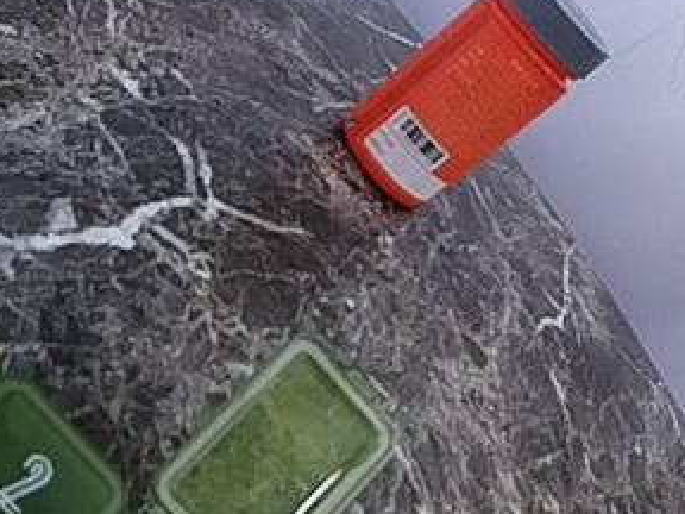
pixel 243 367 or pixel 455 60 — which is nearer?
pixel 243 367

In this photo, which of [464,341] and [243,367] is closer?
[243,367]

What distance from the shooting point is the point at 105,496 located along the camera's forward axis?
118 millimetres

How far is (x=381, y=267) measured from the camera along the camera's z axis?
30.0 centimetres

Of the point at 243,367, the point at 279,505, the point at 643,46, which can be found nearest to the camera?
the point at 279,505

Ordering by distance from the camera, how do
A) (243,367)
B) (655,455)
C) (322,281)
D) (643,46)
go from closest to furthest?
(243,367) → (322,281) → (655,455) → (643,46)

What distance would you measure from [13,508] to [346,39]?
0.380 metres

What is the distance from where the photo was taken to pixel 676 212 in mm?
620

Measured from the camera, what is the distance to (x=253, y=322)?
0.719 feet

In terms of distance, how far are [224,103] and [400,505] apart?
15.0 centimetres

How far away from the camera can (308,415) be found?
0.144 metres

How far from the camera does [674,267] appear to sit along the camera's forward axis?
0.628m

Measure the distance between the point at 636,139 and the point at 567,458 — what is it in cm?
36.0

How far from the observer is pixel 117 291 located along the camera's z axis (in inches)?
7.28

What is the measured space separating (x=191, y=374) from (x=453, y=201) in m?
0.248

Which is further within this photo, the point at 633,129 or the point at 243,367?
the point at 633,129

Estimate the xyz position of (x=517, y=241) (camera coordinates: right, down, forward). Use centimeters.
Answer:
(10.1, -1.0, 46.5)

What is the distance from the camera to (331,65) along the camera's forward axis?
0.399 metres

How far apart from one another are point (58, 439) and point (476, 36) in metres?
0.246

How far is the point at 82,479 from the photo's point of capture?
0.115 m

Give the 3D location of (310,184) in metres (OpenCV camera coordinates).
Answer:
(-0.011, -0.026, 0.297)

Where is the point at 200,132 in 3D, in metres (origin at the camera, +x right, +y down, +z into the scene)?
(-0.045, -0.041, 0.260)

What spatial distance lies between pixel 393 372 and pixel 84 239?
11.6 cm
